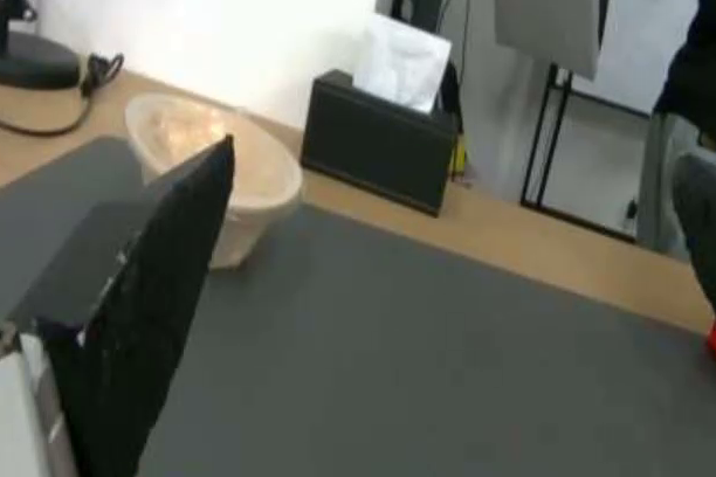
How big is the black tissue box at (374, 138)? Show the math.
Actual size ~ 19.3 cm
Opposite edges: (308, 113), (449, 167)
Size in the image = sqrt((449 - 308)**2 + (167 - 113)**2) = 151 px
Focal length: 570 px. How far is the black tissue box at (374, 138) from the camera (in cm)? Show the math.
Distance from the camera = focal length * actual size / size in the image = 570 * 19.3 / 151 = 72.9 cm
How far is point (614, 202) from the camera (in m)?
3.161
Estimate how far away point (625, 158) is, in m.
3.110
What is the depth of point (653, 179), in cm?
145.2
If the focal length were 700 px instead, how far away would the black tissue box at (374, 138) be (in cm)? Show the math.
Distance from the camera = focal length * actual size / size in the image = 700 * 19.3 / 151 = 89.5 cm
